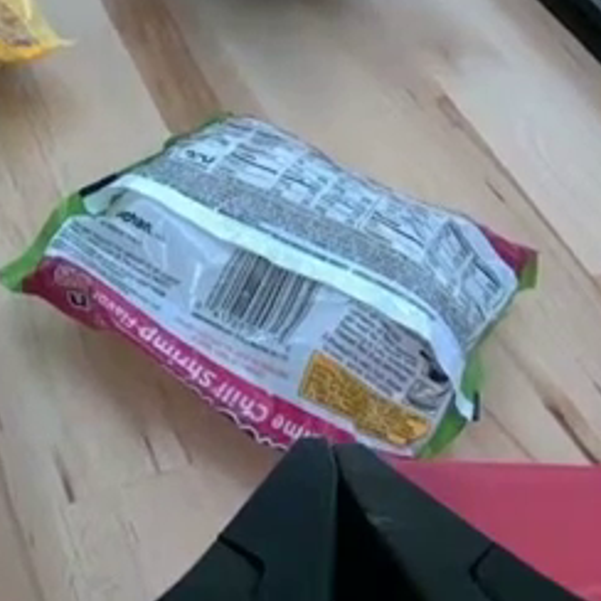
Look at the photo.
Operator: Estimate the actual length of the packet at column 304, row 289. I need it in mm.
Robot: about 138 millimeters
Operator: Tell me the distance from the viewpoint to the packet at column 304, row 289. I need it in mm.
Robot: about 237 millimeters
